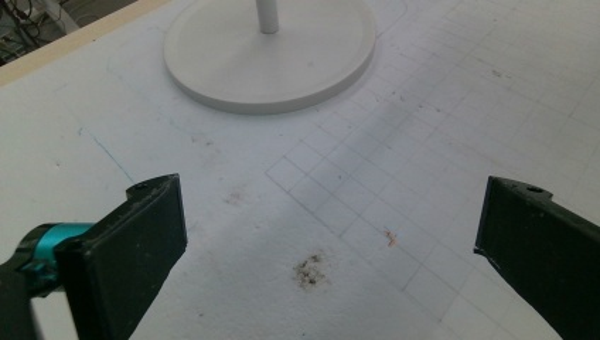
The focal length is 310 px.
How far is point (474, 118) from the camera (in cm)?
24.7
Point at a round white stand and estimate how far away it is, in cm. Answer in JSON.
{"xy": [273, 54], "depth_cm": 28.7}
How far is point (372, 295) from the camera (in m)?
0.18
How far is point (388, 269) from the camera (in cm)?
18.8
